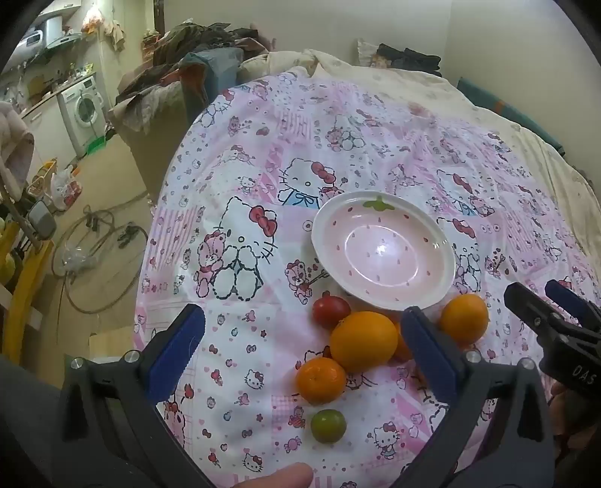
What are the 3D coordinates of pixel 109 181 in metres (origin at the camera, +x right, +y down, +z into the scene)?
(-1.326, -0.409, 1.149)

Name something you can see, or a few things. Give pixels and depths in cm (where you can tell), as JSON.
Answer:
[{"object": "red tomato", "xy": [330, 310], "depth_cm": 22.2}, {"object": "washing machine", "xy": [84, 111]}, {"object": "pink strawberry-patterned plate", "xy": [382, 250], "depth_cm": 30.4}, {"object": "green fruit", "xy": [328, 425], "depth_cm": 14.2}, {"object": "Hello Kitty cloth", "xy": [263, 211], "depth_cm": 30.3}]

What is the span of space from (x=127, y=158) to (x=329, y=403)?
6.448ft

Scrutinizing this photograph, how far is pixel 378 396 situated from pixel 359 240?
20.3 cm

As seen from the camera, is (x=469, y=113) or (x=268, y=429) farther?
(x=469, y=113)

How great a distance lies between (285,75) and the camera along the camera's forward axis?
0.60 m

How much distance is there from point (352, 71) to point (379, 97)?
0.589 feet

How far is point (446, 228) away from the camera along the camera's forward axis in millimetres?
325

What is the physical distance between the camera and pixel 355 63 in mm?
1244

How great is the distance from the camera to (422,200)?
372mm

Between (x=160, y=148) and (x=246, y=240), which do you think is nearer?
(x=246, y=240)

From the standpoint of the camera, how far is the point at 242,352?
0.19 meters

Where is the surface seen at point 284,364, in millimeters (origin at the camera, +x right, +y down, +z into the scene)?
(-16, 114, 193)

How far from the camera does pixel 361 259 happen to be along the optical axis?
0.29 meters

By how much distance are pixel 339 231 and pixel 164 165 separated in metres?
0.75

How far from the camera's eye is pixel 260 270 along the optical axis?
0.24 m

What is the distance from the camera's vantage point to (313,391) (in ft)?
0.52

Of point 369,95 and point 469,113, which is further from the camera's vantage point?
point 469,113
